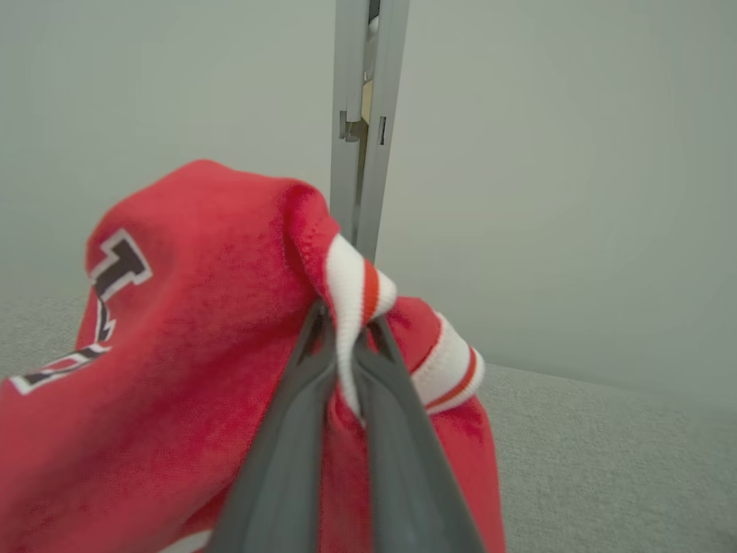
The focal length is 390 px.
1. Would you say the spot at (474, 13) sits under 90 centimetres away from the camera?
yes
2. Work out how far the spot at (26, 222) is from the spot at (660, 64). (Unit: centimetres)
I get 104.3 centimetres.
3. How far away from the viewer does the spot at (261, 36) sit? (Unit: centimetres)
Roughly 47.1 centimetres.
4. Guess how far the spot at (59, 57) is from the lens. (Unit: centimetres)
About 52.3 centimetres from the camera.
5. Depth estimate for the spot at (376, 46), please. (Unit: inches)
The spot at (376, 46) sits about 18.1 inches away.
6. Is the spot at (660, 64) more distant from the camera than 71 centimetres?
no
